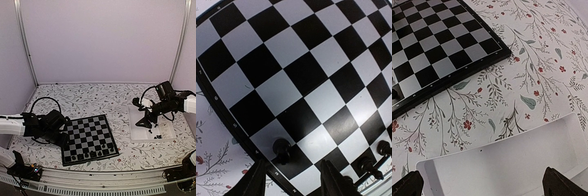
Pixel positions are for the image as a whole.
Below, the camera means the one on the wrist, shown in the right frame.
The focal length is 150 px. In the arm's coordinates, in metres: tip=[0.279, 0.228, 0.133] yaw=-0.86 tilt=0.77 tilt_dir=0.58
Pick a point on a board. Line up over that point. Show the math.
Board: at (427, 48)
Spot straight below the gripper: (472, 165)
Gap right in the picture: about -0.082 m
Gap up in the picture: about 0.196 m
Picture right, in the arm's axes = (cos(yaw), sin(yaw)) = (cos(-0.86), sin(-0.86)) = (0.652, -0.758)
Picture up, in the arm's axes = (-sin(yaw), cos(yaw)) = (0.758, 0.652)
Move = gap right * picture right + gap up * picture up = -0.082 * (0.652, -0.758) + 0.196 * (0.758, 0.652) = (0.095, 0.190) m
New position = tip + move = (0.279, 0.228) + (0.095, 0.190) = (0.374, 0.418) m
Distance to move = sqrt(0.095^2 + 0.190^2) = 0.212 m
Lined up before the move (within 0.02 m)? 0.212 >= 0.02, so no
